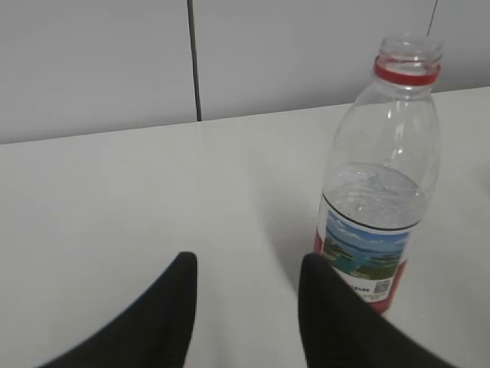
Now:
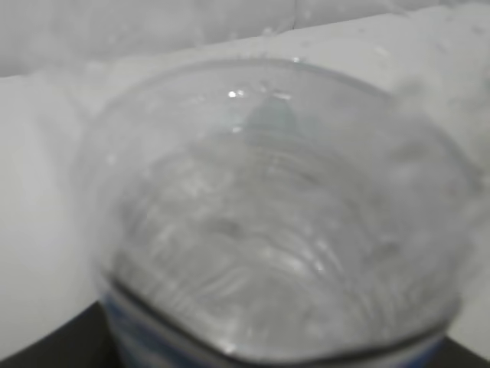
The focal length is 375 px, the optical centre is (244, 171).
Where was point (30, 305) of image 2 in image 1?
[257, 241]
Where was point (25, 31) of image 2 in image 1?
[237, 93]
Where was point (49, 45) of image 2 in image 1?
[247, 100]
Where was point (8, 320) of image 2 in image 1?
[249, 245]
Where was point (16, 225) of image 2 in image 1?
[245, 205]
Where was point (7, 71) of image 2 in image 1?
[222, 114]
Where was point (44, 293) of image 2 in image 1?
[262, 238]
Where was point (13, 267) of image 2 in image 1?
[247, 224]
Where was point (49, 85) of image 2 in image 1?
[247, 127]
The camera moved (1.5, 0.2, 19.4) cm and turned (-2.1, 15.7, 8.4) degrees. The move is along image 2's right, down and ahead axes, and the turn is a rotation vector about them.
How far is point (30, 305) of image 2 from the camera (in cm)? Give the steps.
In image 1: (257, 241)
Lens distortion: small
With the camera's turn undone = (257, 241) rotated by (2.1, -15.7, -8.4) degrees = (163, 233)
Parallax in x = 163 - 30 = 133 px
Pixels from centre = 163 - 244 = -81 px
Depth = (focal length · move right - pixels from centre · move ahead) / parallax = (375 · 1.5 - (-81) · 19.4) / 133 = (562.5 - (-1571.4)) / 133 = 2133.9 / 133 = 16.0 cm
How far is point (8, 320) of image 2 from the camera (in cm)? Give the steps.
In image 1: (249, 245)
Lens distortion: small
With the camera's turn undone = (249, 245) rotated by (2.1, -15.7, -8.4) degrees = (155, 239)
Parallax in x = 155 - 8 = 147 px
Pixels from centre = 155 - 244 = -89 px
Depth = (focal length · move right - pixels from centre · move ahead) / parallax = (375 · 1.5 - (-89) · 19.4) / 147 = (562.5 - (-1726.6)) / 147 = 2289.1 / 147 = 15.6 cm
